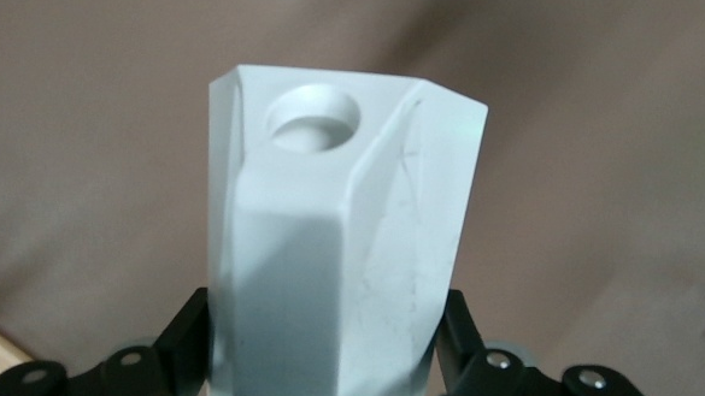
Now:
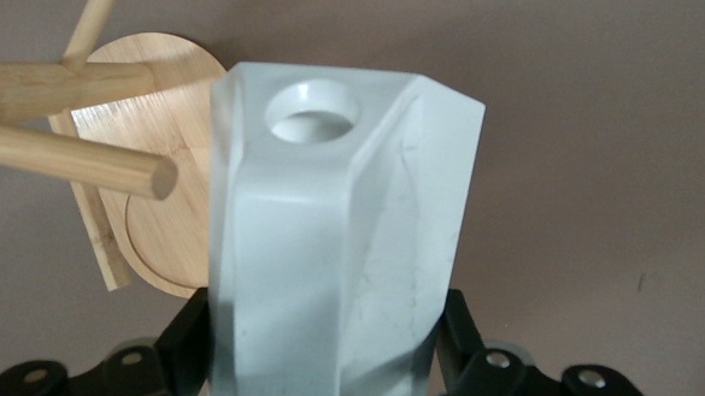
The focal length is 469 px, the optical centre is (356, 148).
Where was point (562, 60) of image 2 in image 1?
hidden
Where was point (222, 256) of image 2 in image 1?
moved
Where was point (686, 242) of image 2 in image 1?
hidden
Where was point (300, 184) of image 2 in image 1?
moved
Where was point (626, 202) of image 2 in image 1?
hidden
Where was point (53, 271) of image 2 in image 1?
out of view
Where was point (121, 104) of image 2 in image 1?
out of view
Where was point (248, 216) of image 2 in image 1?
moved
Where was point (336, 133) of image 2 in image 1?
moved
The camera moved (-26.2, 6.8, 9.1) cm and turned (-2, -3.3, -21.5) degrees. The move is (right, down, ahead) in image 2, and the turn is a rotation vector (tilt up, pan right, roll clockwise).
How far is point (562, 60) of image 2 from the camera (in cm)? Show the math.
Match in image 1: hidden, so can't triangulate
Estimated depth ~ 40.9 cm
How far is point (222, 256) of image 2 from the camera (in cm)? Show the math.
Match in image 1: it moved, so can't triangulate
Estimated depth ~ 11.6 cm
